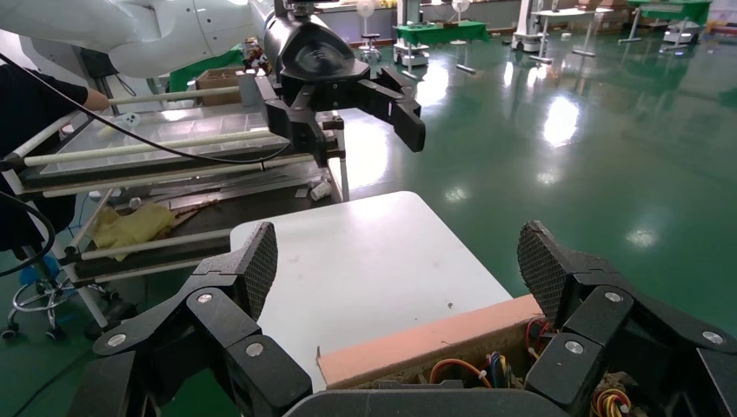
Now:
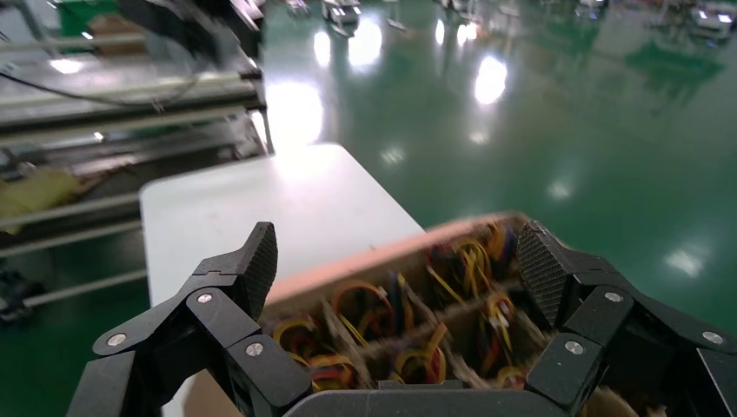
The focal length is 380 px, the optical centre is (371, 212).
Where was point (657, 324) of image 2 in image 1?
on the gripper
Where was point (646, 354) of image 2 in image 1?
on the gripper
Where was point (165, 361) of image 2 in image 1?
on the gripper
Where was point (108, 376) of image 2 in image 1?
on the gripper
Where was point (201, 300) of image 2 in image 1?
on the gripper
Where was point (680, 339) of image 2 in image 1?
on the gripper
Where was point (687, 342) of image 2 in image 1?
on the gripper
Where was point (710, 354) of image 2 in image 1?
on the gripper
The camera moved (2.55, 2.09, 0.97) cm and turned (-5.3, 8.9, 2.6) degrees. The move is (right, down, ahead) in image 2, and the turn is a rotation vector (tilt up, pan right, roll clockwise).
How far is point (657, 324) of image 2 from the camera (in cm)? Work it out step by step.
Match in image 1: it moves with the camera, so can't triangulate
Depth: about 9.0 cm
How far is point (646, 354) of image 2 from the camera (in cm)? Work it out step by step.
Match in image 1: it moves with the camera, so can't triangulate
Depth: about 9.0 cm
